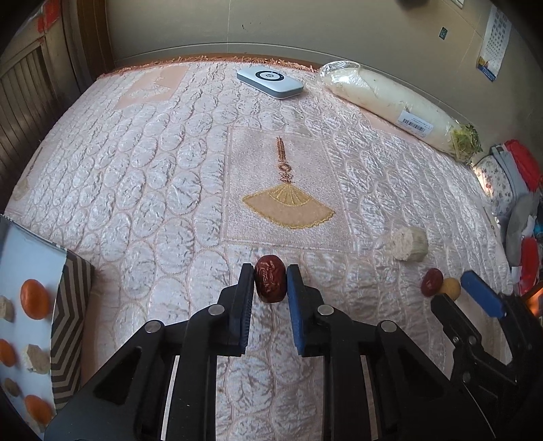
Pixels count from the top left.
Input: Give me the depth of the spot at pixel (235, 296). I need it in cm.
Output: 8.9cm
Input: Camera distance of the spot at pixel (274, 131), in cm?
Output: 21.4cm
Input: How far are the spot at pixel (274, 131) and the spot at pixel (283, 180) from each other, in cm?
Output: 7.1cm
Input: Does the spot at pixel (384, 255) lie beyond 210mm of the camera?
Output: no
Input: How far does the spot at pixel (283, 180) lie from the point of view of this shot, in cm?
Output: 18.2cm
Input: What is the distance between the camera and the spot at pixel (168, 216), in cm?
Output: 15.1cm
